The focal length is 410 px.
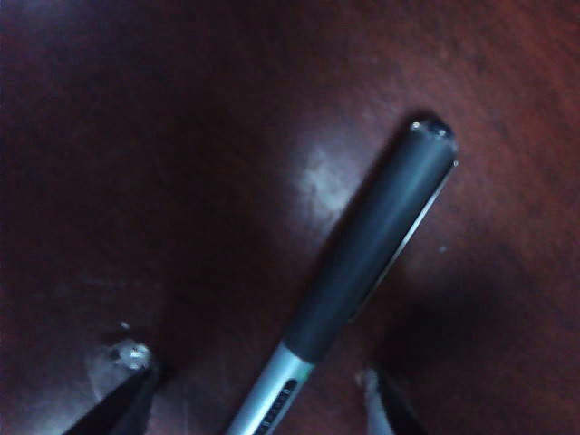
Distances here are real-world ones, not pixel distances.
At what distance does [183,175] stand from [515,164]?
0.251 ft

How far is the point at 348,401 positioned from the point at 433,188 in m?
0.060

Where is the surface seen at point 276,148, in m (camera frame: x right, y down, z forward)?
(-0.005, -0.016, 0.092)

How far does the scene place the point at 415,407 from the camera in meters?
0.111

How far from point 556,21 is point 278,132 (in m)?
0.065

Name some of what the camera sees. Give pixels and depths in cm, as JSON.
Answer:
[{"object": "pen", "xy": [362, 273], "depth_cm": 9.3}]

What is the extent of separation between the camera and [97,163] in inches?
3.59

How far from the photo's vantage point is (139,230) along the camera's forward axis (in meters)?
0.095

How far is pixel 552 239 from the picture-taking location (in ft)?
0.332

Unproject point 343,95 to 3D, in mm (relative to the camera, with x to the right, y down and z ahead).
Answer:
(10, -27, 90)

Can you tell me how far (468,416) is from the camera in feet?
0.370

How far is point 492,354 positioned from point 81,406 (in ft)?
0.352

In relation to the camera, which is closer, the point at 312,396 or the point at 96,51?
the point at 96,51

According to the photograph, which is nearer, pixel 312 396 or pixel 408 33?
pixel 408 33

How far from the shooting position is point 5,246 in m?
0.095

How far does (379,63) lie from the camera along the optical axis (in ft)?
0.293

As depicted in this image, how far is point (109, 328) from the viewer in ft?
0.331
